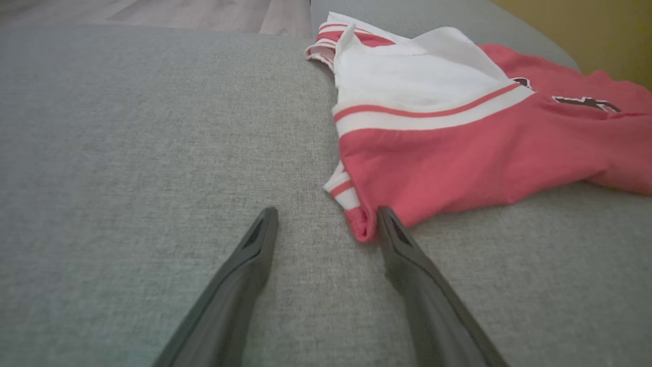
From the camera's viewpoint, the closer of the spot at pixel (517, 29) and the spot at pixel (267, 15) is the spot at pixel (517, 29).
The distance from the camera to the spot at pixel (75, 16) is 106.0 centimeters.
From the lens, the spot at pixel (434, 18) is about 47.4 centimeters away.
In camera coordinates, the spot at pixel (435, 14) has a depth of 48.9 centimeters.
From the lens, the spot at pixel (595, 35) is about 53.5 centimeters away.
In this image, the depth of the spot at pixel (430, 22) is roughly 45.6 centimeters.
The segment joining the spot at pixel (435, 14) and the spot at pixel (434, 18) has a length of 2.6 centimeters.
